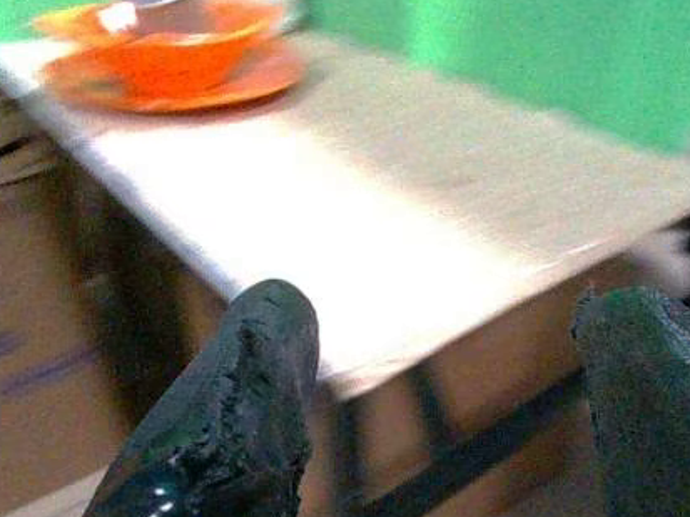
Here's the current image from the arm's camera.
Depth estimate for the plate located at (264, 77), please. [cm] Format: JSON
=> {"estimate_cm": 55.3}
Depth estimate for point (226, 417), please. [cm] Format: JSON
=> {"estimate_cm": 6.8}
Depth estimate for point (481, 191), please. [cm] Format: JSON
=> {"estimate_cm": 42.3}
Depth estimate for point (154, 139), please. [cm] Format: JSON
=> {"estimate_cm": 49.4}
